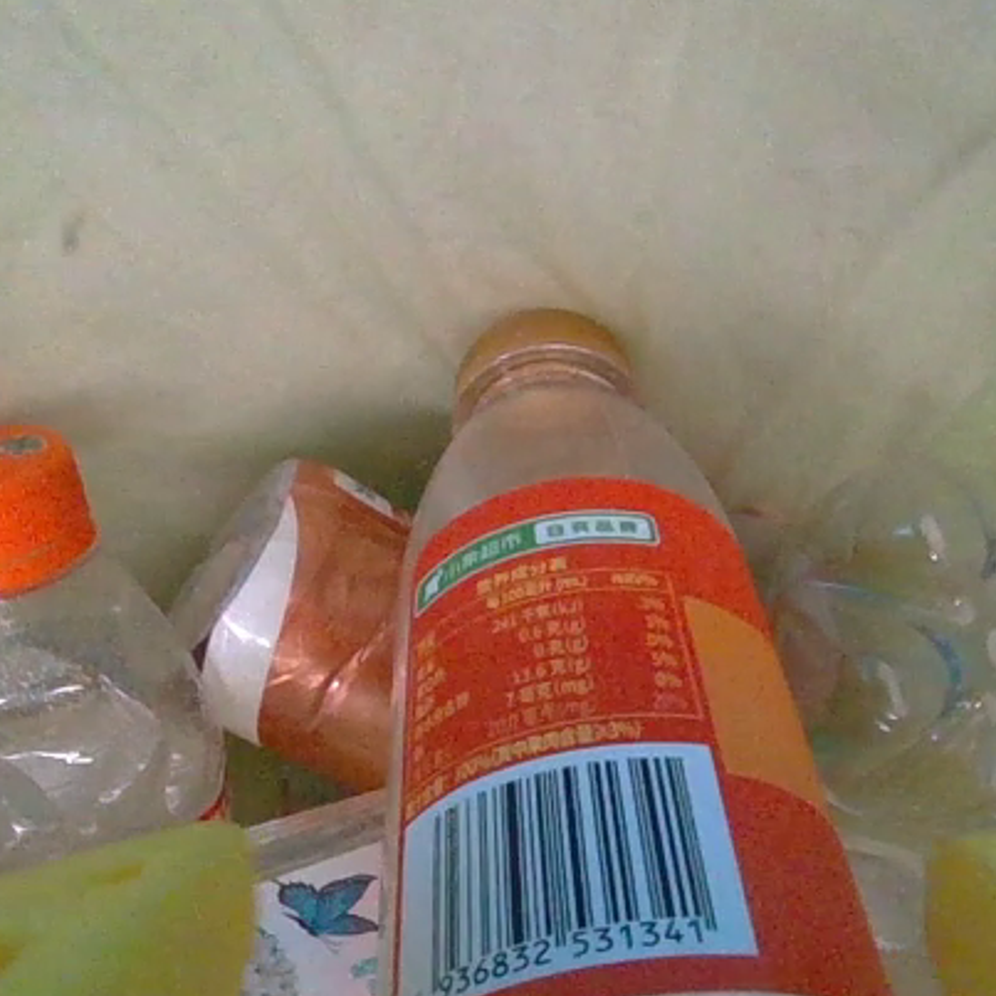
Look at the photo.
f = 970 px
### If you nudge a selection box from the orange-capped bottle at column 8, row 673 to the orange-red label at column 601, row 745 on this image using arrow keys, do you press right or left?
right

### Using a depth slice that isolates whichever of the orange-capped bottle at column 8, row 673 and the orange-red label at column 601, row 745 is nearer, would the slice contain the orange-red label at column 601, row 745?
yes

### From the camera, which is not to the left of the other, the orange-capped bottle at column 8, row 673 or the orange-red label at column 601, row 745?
the orange-red label

